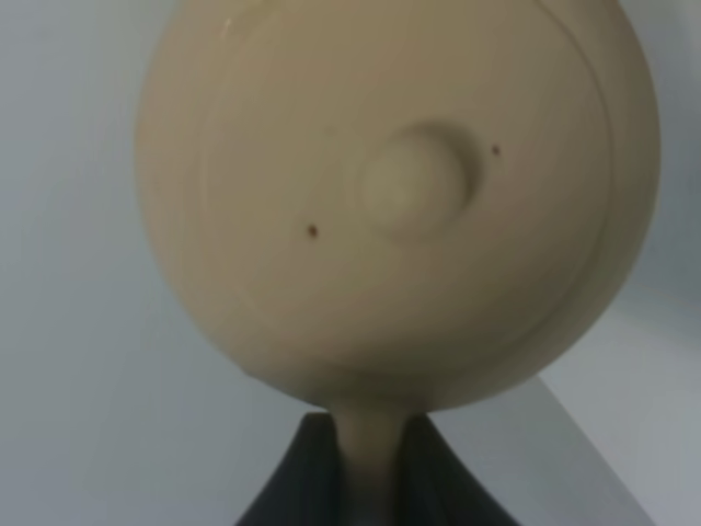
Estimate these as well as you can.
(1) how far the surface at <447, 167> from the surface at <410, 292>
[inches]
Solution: 0.8 inches
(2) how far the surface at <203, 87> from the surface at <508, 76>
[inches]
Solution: 1.8 inches
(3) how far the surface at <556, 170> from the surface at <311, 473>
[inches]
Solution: 2.3 inches
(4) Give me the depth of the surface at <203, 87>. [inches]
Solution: 4.0 inches
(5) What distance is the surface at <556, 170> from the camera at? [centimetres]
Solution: 10.2 centimetres
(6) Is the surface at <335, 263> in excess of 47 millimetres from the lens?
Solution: Yes
